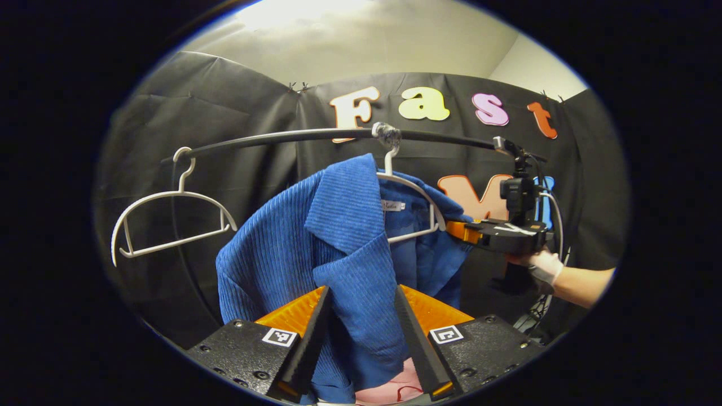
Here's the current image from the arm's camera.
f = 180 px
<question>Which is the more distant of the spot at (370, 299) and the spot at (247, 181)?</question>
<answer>spot at (247, 181)</answer>
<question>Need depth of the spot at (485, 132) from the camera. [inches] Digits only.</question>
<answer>22.3</answer>
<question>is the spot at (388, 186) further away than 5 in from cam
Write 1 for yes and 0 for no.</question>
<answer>1</answer>
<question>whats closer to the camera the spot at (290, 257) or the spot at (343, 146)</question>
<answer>spot at (290, 257)</answer>
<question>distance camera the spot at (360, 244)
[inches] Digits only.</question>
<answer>5.5</answer>
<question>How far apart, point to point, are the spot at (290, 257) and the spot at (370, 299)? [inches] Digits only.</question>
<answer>3.0</answer>
